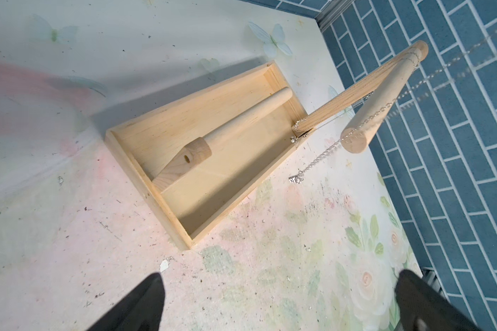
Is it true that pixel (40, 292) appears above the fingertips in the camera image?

Nope.

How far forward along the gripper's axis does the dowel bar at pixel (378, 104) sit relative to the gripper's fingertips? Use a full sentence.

Counting only the direction the gripper points, the dowel bar at pixel (378, 104) is ahead of the jaw tips by 10.3cm.

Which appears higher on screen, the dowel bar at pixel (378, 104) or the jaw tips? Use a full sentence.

In the camera image, the dowel bar at pixel (378, 104) appears higher than the jaw tips.

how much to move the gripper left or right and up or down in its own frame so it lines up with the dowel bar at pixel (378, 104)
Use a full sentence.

The alignment correction needed for the dowel bar at pixel (378, 104) in the gripper's own frame is 7.2cm right and 3.2cm up.

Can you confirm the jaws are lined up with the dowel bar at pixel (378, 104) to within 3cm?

Nope.

